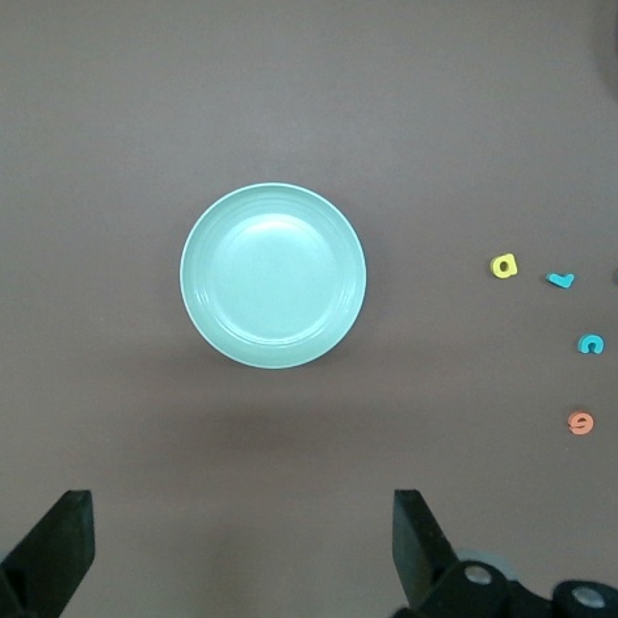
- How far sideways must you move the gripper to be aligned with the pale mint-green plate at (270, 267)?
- right: 0.3 cm
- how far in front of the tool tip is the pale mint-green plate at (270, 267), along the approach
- 39.8 cm
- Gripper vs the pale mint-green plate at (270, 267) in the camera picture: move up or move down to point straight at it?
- up
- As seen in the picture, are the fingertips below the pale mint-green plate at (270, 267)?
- yes
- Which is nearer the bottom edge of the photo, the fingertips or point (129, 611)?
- point (129, 611)
